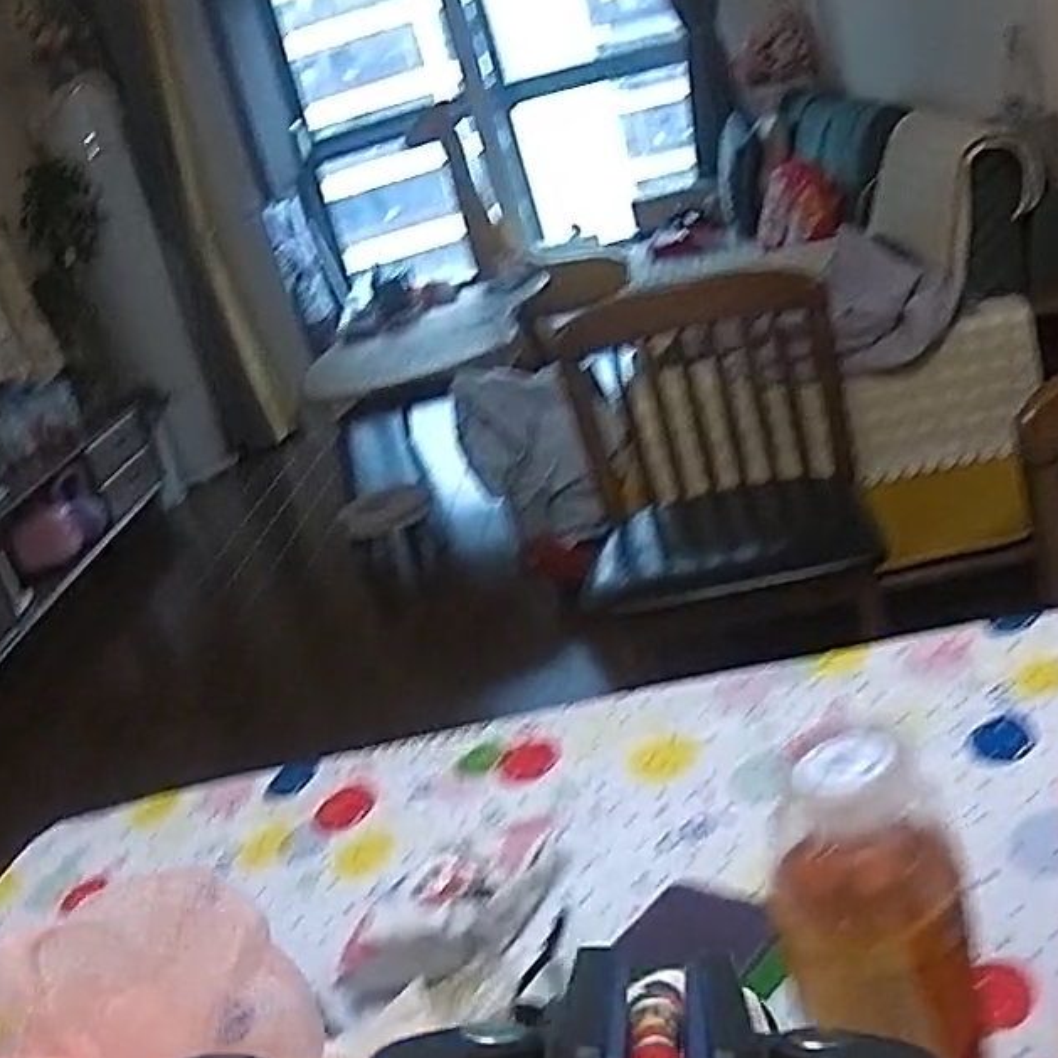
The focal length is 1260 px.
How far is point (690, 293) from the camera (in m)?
1.863
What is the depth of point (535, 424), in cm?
262.4
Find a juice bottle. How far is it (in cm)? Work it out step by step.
Position in the image: (867, 894)
Opposite edges: (773, 922), (962, 899)
Apparent size = sqrt((962 - 773)^2 + (922 - 899)^2) = 190 px
Real size ≈ 5.9 cm
Depth = focal length * real size / apparent size = 1260 * 5.9 / 190 = 39.1 cm
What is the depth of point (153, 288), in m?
4.400
